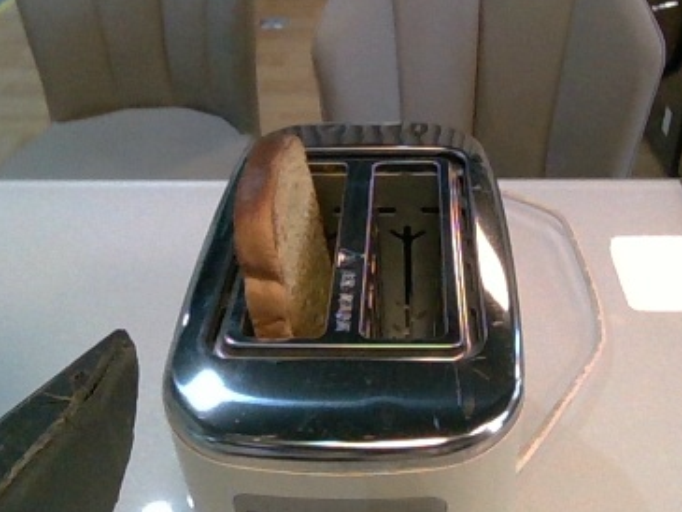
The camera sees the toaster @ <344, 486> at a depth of 0.283 m.
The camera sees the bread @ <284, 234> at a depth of 0.342 m.
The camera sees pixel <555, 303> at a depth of 0.600 m.
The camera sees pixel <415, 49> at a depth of 1.093 m.
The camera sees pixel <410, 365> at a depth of 0.300 m.
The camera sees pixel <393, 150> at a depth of 0.430 m.
